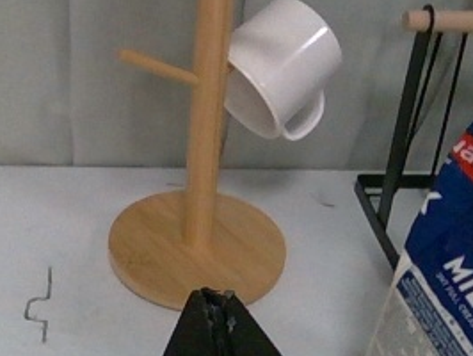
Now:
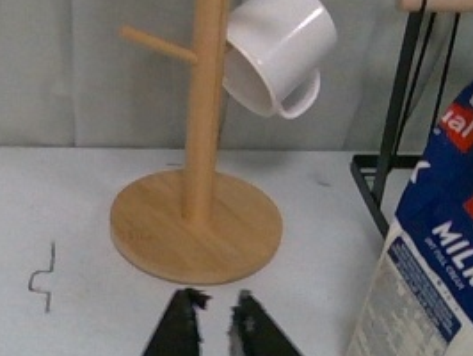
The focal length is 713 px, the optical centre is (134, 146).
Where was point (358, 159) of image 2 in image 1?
[362, 178]
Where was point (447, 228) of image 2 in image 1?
[459, 263]
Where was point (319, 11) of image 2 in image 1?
[323, 31]
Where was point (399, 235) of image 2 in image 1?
[408, 269]
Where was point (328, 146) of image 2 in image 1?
[331, 165]
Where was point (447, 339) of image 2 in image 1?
out of view
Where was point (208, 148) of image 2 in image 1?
[210, 172]
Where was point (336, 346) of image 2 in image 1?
out of view
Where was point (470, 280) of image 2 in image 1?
out of view
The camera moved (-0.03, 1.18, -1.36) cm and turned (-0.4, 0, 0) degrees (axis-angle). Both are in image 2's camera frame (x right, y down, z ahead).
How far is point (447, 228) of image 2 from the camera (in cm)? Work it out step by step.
In image 1: (459, 263)
Lens distortion: small
With the camera's turn undone = (459, 263) rotated by (0.4, 0, 0) degrees = (459, 258)
Parallax in y = 258 − 228 = 30 px
Pixels from centre = 258 − 146 = 112 px
Depth = (focal length × move down − pixels from centre × move ahead) / parallax = (713 × 1.18 − 112 × (-1.36)) / 30 = (841.34 − (-152.32)) / 30 = 993.66 / 30 = 33.1 cm
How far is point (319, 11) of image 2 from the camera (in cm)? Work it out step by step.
In image 1: (323, 31)
Lens distortion: small
With the camera's turn undone = (323, 31) rotated by (0.4, 0, 0) degrees = (323, 26)
Parallax in y = 26 − 11 = 15 px
Pixels from centre = 26 − 146 = -120 px
Depth = (focal length × move down − pixels from centre × move ahead) / parallax = (713 × 1.18 − (-120) × (-1.36)) / 15 = (841.34 − 163.2) / 15 = 678.14 / 15 = 45.2 cm
